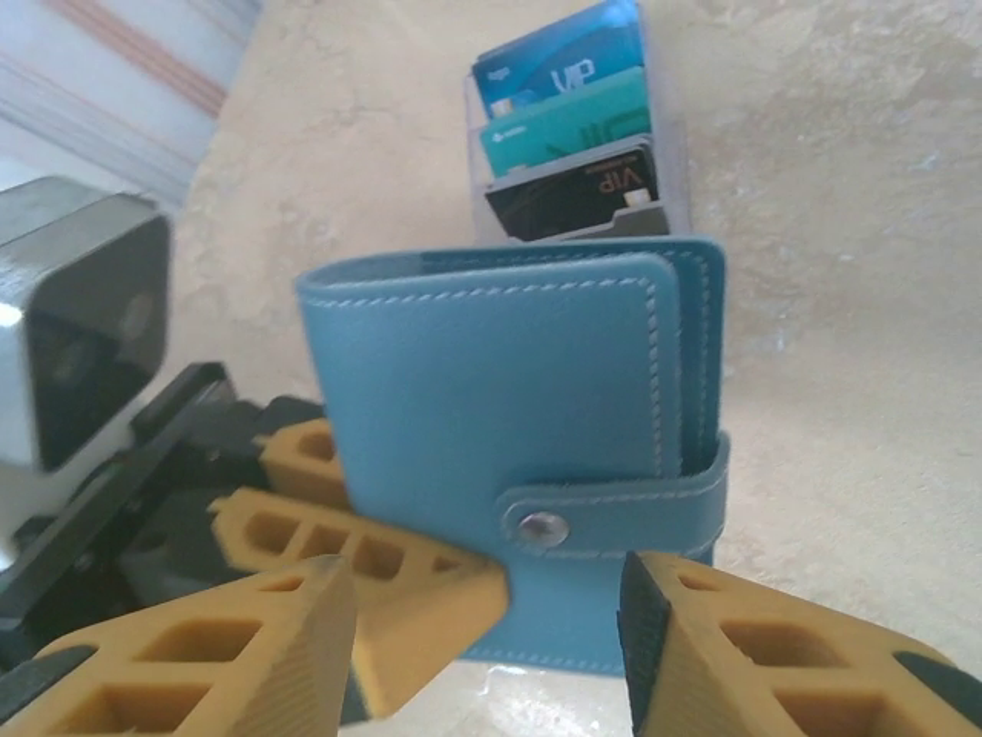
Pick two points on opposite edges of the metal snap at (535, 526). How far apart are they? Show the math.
Physical span ≈ 1.0 cm
Edges: (518, 522), (567, 536)
Span in pixels = √((567 - 518)² + (536 - 522)²) = 51 px
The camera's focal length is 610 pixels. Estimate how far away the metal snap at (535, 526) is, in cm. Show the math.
Depth = focal length × physical span / span in pixels = 610 × 1.0 / 51 = 12.0 cm
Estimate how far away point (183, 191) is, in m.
0.656
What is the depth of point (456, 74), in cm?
43.7
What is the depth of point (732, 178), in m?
0.309
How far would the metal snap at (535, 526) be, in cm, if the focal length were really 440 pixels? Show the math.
Depth = focal length × physical span / span in pixels = 440 × 1.0 / 51 = 8.6 cm
